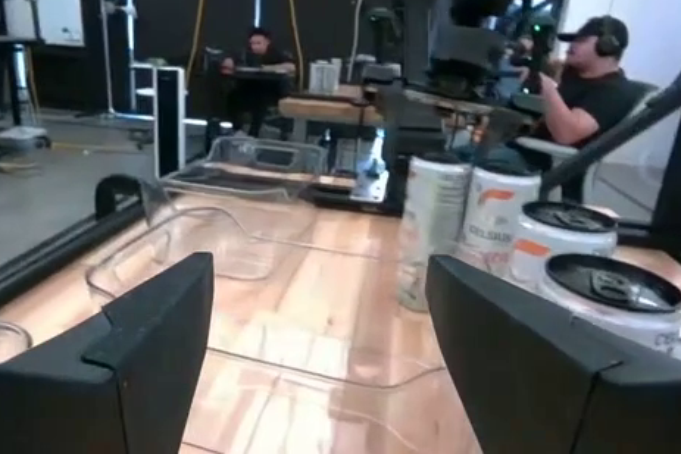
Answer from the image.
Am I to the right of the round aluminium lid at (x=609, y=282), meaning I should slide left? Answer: no
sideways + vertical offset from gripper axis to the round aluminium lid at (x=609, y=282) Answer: It's 0.153 m to the right and 0.065 m down in the gripper's frame.
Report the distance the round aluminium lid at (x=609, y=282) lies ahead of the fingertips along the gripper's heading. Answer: It's 0.108 m.
